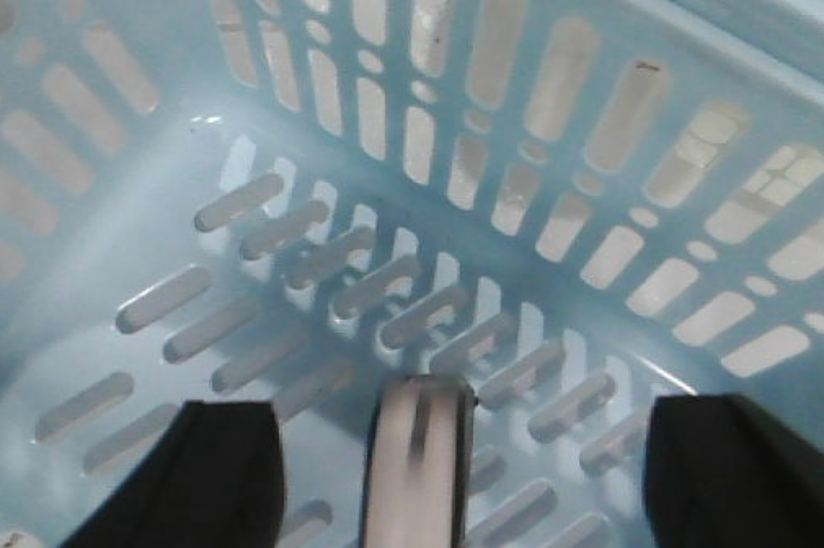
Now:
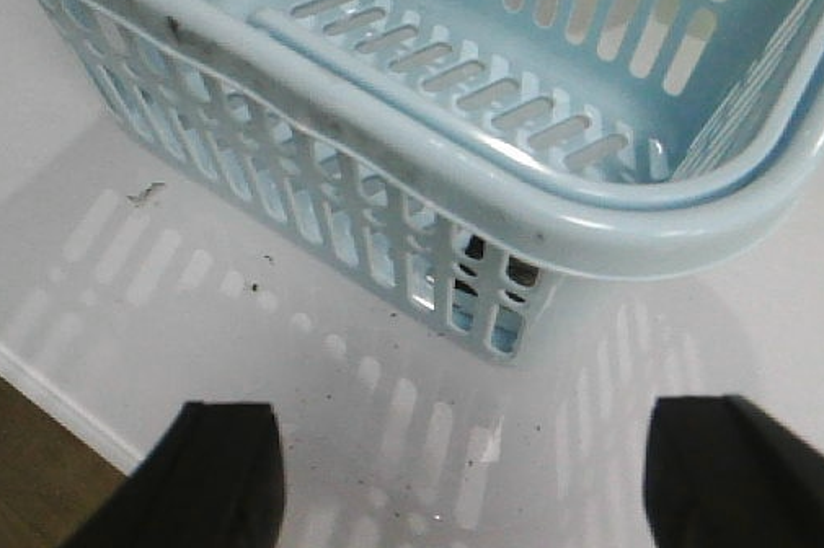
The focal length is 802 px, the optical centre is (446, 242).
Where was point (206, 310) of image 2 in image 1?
out of view
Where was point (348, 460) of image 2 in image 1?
out of view
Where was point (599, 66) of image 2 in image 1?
[629, 315]
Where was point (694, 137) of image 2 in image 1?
hidden
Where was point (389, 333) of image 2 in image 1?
out of view
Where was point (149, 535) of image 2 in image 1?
on the gripper
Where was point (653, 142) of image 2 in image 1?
hidden
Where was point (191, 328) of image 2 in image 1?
out of view
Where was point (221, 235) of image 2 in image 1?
out of view
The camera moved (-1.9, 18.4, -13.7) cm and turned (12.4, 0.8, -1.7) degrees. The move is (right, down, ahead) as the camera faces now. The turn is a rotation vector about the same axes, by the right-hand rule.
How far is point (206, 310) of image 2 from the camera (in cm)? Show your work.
In image 1: out of view, so can't triangulate
Depth by eye ≈ 36.5 cm
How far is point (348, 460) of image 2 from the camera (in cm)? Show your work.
In image 1: out of view, so can't triangulate
Depth by eye ≈ 33.7 cm
